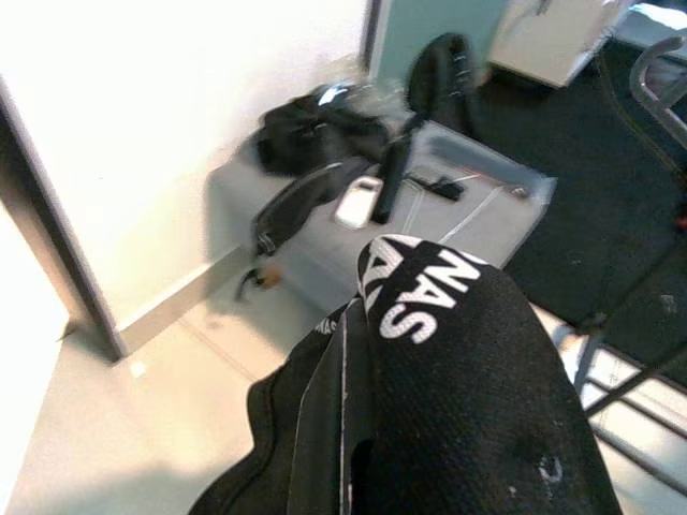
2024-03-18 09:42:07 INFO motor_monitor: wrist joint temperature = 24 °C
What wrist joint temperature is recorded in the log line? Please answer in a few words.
24 °C
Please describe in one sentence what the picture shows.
The picture shows a black fabric item with white lettering in the foreground, above a pale tiled floor, with a grey surface holding black items and a white object beside a white wall.
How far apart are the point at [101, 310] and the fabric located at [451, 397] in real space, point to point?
About 93.6cm
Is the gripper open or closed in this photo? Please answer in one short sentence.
The state of the gripper cannot be determined, because no fingers or jaws are clearly visible.
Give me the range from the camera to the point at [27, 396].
About 81.3cm
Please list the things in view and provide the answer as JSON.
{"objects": ["black fabric item with white lettering", "grey surface", "black items on the grey surface", "white rounded rectangular object", "white wall", "pale tiled floor", "dark floor area", "metal tubing"]}
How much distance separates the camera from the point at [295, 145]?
About 82.5cm
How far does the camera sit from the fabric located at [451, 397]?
About 6.7cm
